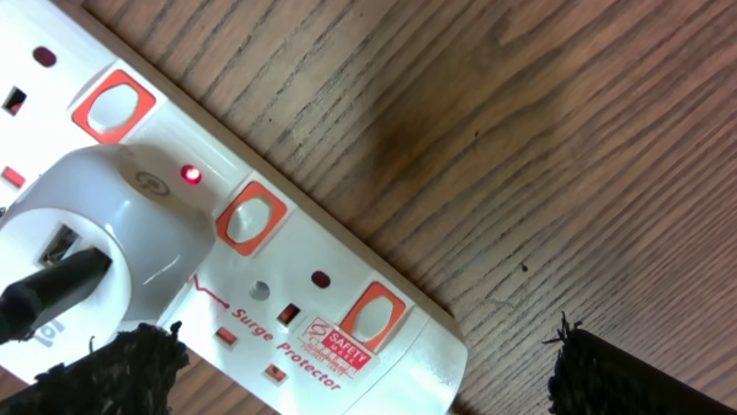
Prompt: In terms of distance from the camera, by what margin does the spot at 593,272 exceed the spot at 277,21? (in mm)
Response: around 22 mm

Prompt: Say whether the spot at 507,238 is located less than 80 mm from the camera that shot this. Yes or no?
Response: no

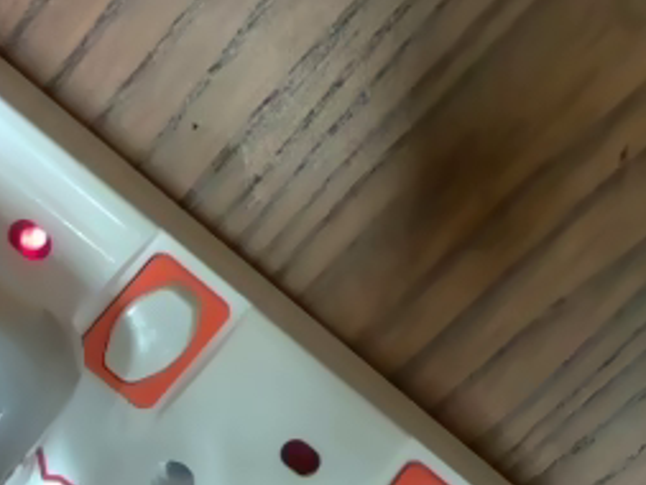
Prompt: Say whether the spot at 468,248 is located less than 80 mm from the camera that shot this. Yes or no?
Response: no

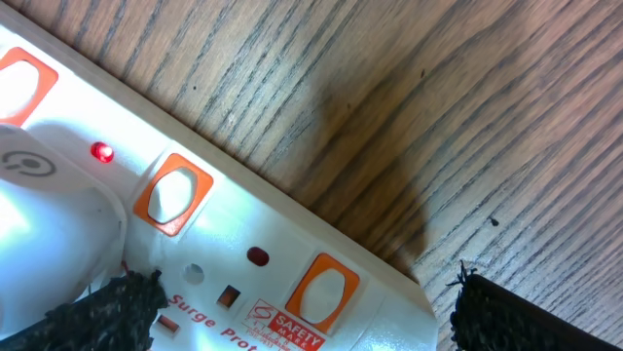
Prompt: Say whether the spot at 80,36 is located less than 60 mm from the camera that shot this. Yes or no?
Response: no

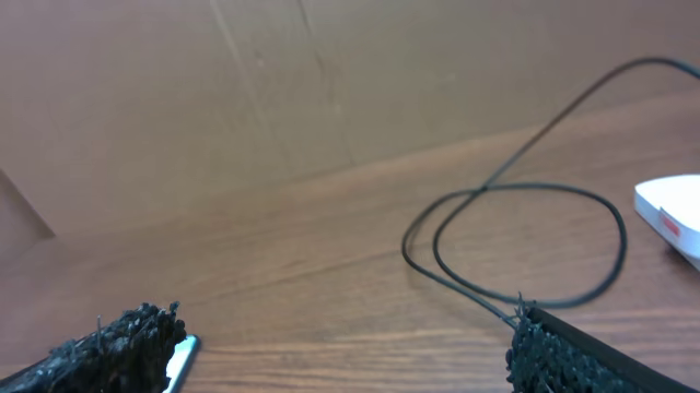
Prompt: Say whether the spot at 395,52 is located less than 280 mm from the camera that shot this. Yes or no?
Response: no

